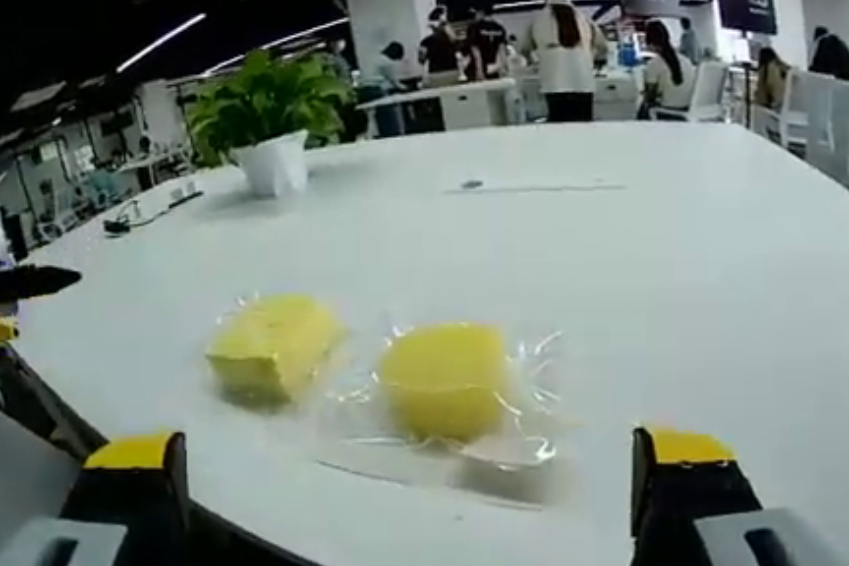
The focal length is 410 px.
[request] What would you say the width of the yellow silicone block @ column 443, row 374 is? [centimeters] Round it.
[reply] 7 centimeters
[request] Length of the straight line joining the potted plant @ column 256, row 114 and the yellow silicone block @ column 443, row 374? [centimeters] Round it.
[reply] 72 centimeters
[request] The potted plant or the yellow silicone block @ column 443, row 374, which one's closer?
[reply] The yellow silicone block
